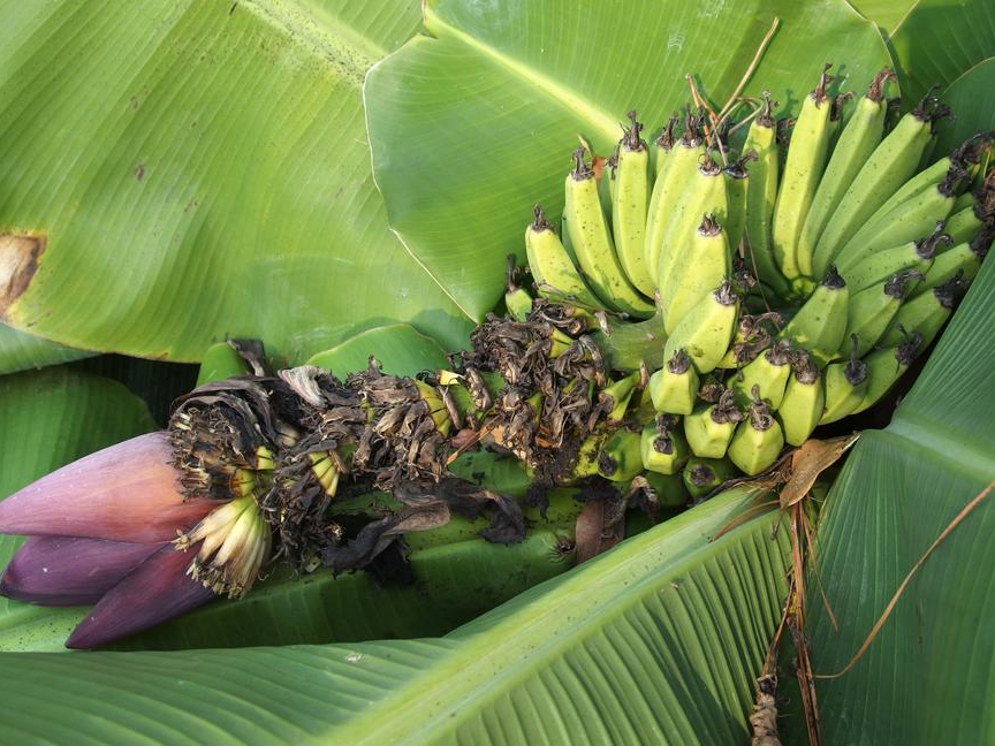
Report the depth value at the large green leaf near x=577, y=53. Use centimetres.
91.5 cm
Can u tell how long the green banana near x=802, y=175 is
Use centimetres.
14.1 cm
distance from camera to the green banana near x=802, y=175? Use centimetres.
82.2 cm
